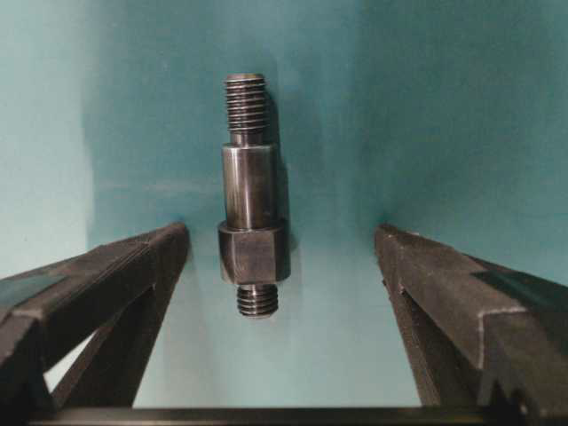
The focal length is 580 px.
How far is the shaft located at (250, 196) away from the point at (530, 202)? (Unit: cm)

8.3

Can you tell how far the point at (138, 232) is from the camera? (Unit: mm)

161

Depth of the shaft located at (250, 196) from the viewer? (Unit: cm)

14.9

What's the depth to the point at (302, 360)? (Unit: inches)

7.0

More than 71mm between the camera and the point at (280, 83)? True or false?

true

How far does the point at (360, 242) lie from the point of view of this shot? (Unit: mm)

167

